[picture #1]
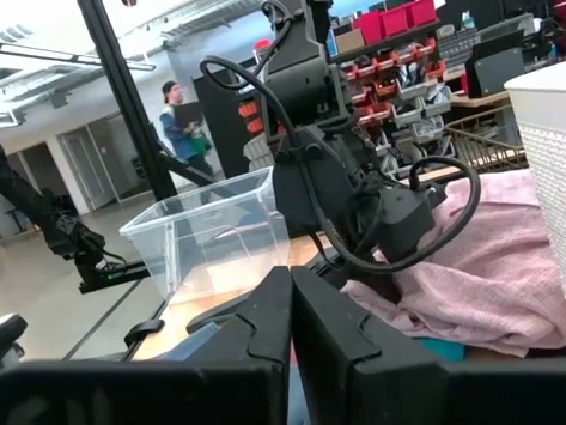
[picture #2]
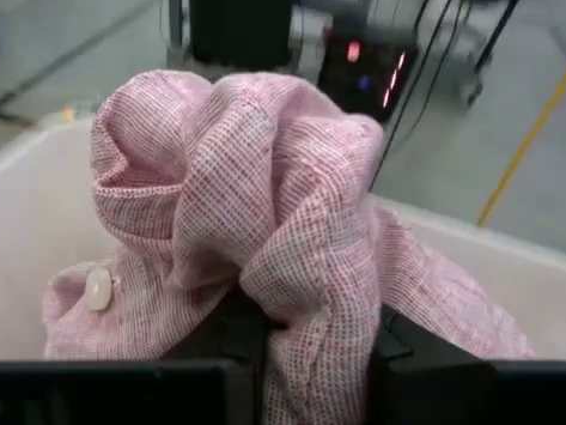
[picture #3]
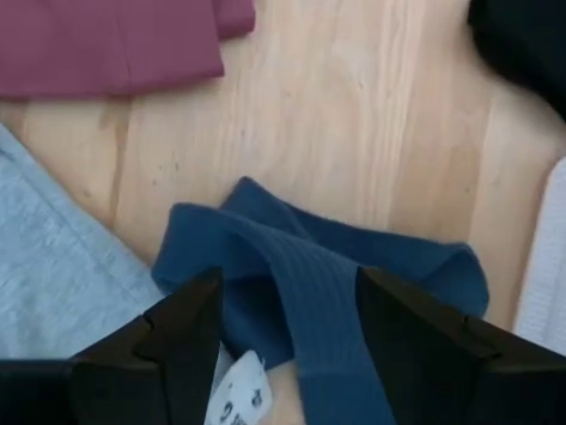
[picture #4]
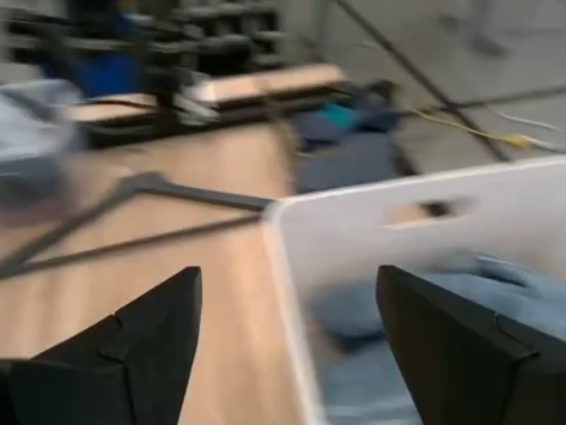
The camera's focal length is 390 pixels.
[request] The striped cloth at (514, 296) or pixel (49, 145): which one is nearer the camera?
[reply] the striped cloth at (514, 296)
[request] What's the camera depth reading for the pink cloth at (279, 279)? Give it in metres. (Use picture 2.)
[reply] 0.07 m
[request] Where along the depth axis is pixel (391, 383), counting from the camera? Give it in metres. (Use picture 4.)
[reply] 0.36 m
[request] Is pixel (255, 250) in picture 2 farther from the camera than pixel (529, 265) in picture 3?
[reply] no
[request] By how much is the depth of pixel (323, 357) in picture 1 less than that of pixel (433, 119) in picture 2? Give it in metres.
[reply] 2.52 m
